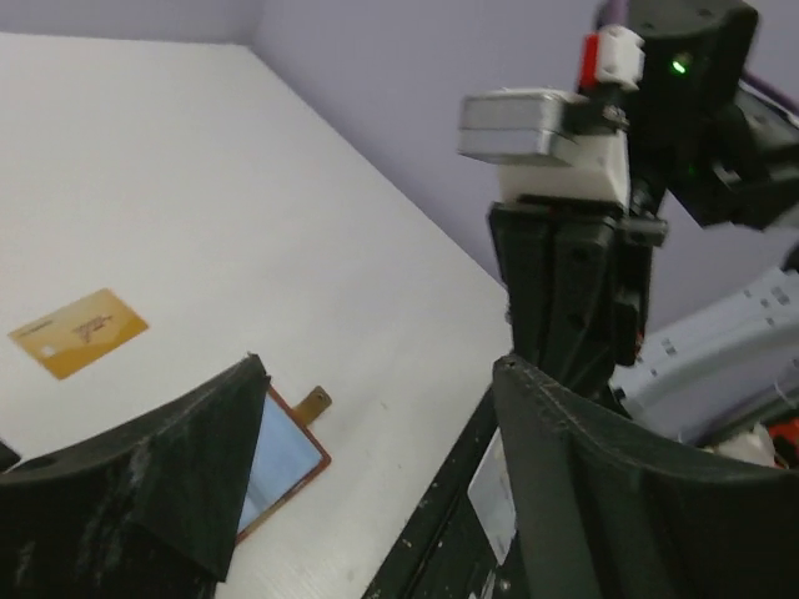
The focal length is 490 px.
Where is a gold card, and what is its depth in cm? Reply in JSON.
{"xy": [70, 337], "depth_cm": 38.2}
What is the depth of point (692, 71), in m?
0.217
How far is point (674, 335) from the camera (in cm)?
48.3
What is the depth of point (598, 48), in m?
0.177
